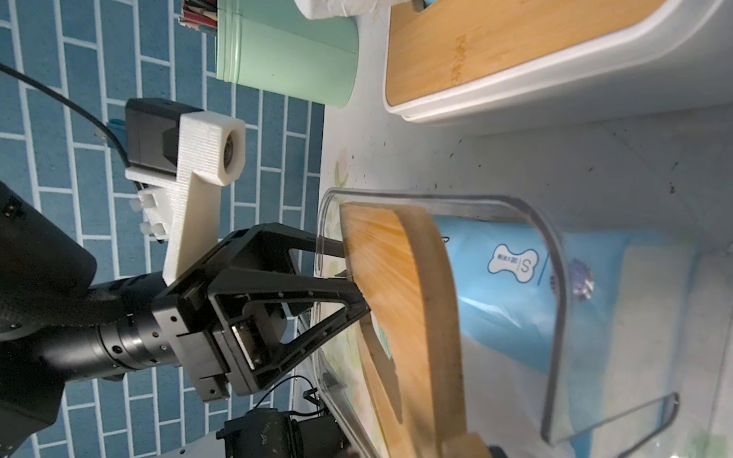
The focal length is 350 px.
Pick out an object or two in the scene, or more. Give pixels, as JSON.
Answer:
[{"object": "clear box", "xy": [557, 275]}, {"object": "lid", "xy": [409, 292]}, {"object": "pack", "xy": [516, 318]}]

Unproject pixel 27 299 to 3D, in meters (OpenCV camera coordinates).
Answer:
(-0.171, 0.035, 0.199)

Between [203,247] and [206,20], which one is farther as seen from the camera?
[206,20]

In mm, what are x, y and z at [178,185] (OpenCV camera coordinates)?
(-89, -18, 184)

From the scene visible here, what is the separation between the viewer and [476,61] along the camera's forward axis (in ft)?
0.501

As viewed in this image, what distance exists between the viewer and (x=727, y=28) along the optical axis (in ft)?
0.294

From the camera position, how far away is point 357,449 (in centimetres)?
40.2

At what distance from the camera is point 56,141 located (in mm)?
557

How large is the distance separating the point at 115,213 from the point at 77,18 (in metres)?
0.243

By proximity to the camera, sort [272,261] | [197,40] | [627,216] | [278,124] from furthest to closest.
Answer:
1. [278,124]
2. [197,40]
3. [272,261]
4. [627,216]

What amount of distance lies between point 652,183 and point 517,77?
7.9cm

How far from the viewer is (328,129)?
1.941ft

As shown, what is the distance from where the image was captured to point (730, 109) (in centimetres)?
12.1

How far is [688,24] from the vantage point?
8.7cm

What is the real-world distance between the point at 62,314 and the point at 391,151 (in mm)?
285

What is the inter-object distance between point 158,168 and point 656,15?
0.661 feet

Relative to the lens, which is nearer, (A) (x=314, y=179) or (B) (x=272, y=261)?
(B) (x=272, y=261)

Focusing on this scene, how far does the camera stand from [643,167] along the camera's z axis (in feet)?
0.485
